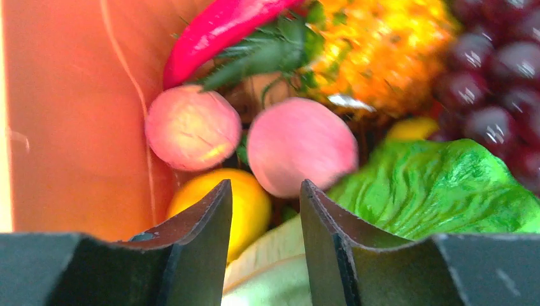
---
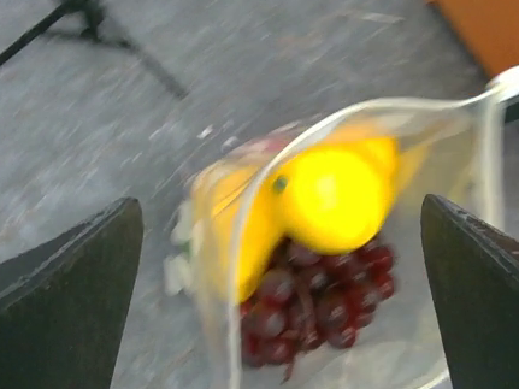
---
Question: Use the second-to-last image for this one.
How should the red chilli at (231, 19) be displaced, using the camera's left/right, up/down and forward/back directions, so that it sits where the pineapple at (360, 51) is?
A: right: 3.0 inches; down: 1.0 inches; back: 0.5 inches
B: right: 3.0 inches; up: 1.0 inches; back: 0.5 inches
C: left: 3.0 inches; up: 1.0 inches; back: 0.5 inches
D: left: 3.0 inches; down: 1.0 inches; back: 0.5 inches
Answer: A

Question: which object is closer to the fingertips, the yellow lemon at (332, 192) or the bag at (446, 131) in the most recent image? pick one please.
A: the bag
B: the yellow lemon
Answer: B

